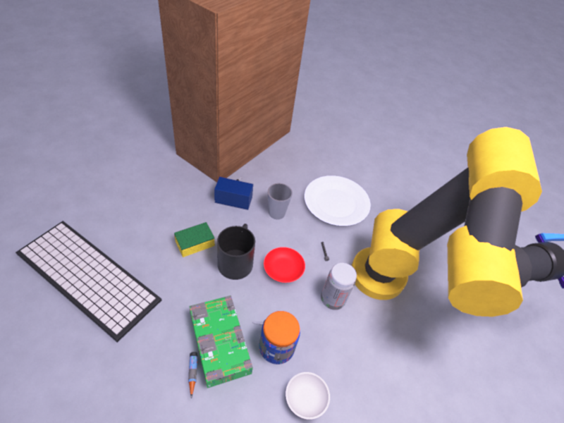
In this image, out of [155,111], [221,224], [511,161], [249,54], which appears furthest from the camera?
[155,111]

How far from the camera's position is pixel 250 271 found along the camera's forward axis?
1032 mm

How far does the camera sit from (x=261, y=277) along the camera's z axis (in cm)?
102.9

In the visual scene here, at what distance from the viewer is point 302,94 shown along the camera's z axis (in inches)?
61.97

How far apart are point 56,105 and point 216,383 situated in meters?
1.085

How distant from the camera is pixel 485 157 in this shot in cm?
71.5

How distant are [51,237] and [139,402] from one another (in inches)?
18.67

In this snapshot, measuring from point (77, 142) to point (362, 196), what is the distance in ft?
2.944

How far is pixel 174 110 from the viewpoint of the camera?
1145mm

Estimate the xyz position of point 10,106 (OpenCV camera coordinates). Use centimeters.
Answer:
(-89.6, -34.8, 134.4)

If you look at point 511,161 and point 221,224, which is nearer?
point 511,161

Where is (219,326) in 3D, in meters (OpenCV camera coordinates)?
(-0.137, 0.252, 0.892)

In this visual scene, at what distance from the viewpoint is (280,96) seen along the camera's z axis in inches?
48.56

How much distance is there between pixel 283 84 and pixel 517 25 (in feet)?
5.763

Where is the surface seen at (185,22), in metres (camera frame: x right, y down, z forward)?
(-0.215, -0.423, 0.911)

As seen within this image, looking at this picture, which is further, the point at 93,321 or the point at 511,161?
the point at 93,321

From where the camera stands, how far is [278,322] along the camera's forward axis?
0.842 m

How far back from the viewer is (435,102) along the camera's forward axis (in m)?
1.638

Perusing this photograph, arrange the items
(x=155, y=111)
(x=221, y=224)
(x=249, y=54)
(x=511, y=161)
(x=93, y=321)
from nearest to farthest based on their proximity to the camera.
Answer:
(x=511, y=161), (x=93, y=321), (x=249, y=54), (x=221, y=224), (x=155, y=111)

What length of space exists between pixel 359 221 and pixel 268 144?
40.3 cm

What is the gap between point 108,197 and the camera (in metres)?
1.142

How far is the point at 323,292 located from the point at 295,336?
179mm

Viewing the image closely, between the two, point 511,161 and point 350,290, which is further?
point 350,290
